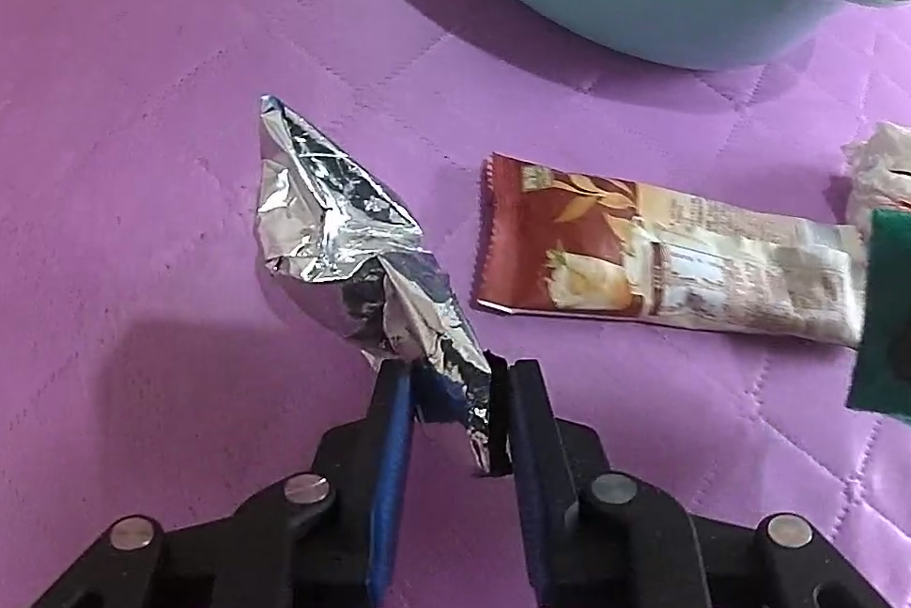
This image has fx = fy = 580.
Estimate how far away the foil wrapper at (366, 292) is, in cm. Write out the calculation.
Real size ≈ 3.0 cm
Edge pixels: (333, 330), (422, 232)
Size in the image = √((422 - 333)² + (330 - 232)²) = 132 px
Depth = focal length · real size / size in the image = 580 · 3.0 / 132 = 13.2 cm
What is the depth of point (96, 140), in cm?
18.0
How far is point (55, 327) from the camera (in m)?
0.148
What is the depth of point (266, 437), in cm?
14.8
